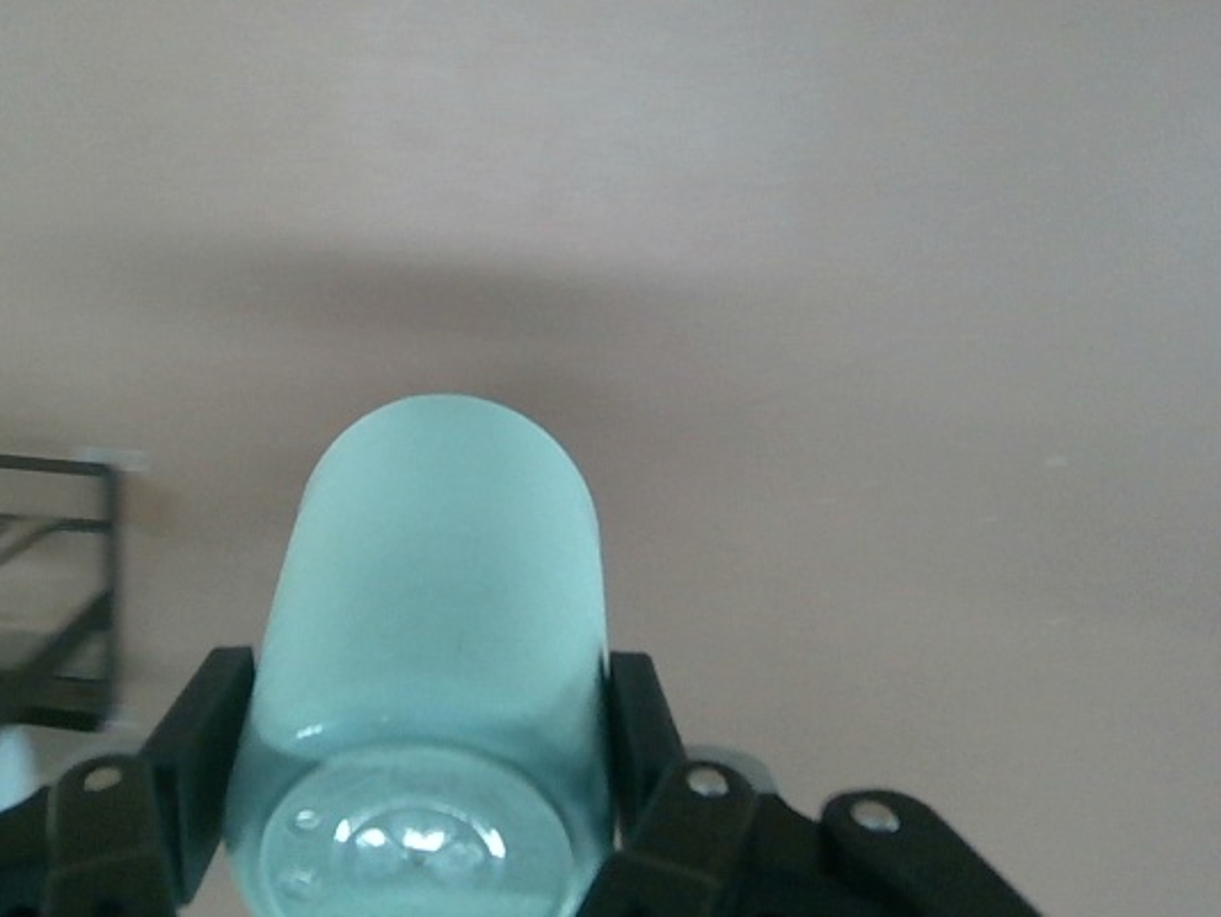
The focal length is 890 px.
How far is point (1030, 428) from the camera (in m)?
0.397
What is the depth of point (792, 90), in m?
0.368
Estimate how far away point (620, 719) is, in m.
0.131
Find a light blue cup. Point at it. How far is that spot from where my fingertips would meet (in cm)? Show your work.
Where the fingertips would meet: pixel (436, 694), depth: about 16.4 cm
Light blue cup: pixel (421, 767), depth: about 12.1 cm
Ahead = object depth - fingertip depth = 12.1 - 16.4 = -4.3 cm
Right of the fingertips: about 0.1 cm
Down from the fingertips: about -0.6 cm
Straight-line distance = sqrt(ahead^2 + right^2 + down^2) = sqrt((-4.3)^2 + 0.1^2 + (-0.6)^2) = 4.3 cm
